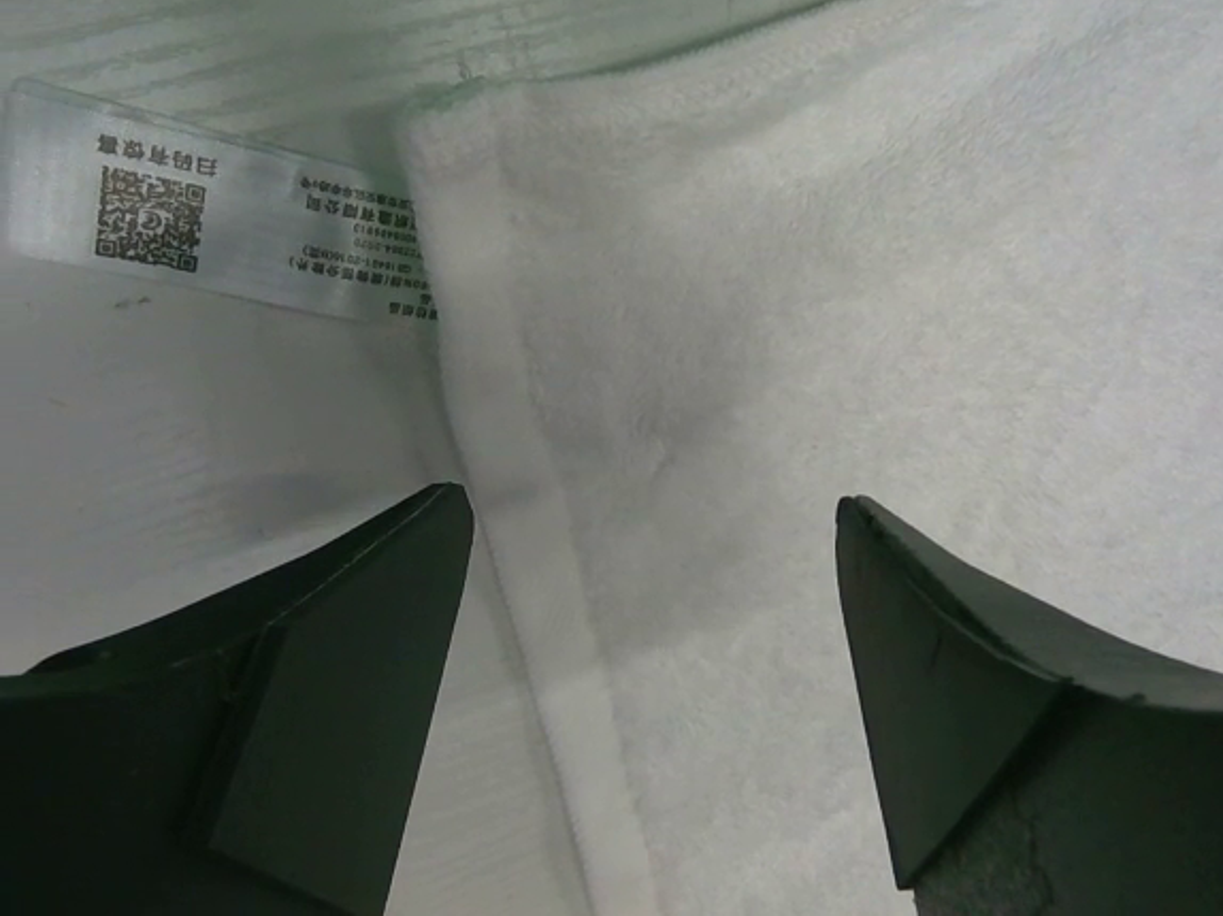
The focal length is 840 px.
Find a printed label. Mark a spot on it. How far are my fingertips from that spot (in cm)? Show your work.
Where the fingertips would meet: at (649, 511), depth ~ 14.9 cm
Printed label: at (216, 214), depth ~ 13.9 cm
Ahead = object depth - fingertip depth = 13.9 - 14.9 = -1.0 cm
Right of the fingertips ~ -7.2 cm
Down from the fingertips ~ -5.1 cm
Distance = sqrt(ahead**2 + right**2 + down**2) = sqrt((-1.0)**2 + (-7.2)**2 + (-5.1)**2) = 8.9 cm
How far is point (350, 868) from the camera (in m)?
0.099
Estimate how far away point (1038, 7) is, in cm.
18.1
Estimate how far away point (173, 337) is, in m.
0.143
